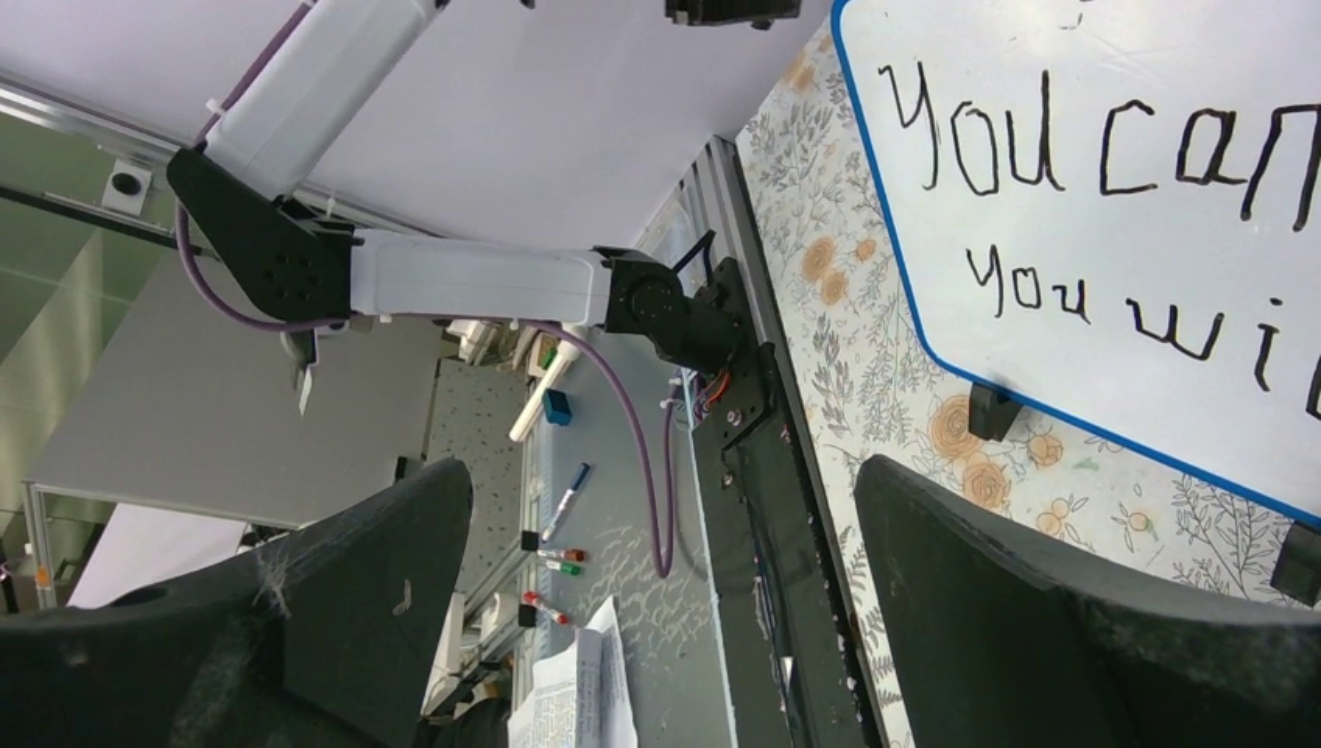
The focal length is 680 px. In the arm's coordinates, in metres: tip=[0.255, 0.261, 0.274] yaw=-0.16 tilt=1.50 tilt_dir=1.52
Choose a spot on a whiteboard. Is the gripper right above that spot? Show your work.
Whiteboard: at (1176, 229)
Going straight down, the gripper lands at: (1230, 614)
Gap right in the image ≈ 0.069 m, after correcting for the viewing angle (in raw pixels, the point is left of the landing spot)
Gap up in the image ≈ 0.097 m
Image right, in the arm's axes = (cos(yaw), sin(yaw)) = (cos(-0.16), sin(-0.16)) = (0.987, -0.159)
Image up, in the arm's axes = (-sin(yaw), cos(yaw)) = (0.159, 0.987)
Move = gap right × image right + gap up × image up = 0.069 × (0.987, -0.159) + 0.097 × (0.159, 0.987) = (0.084, 0.085) m
Goal = tip + move = (0.255, 0.261) + (0.084, 0.085) = (0.339, 0.346) m
Distance to move = √(0.084² + 0.085²) = 0.120 m
Lined up (within 0.02 m)? 0.120 ≥ 0.02, so no
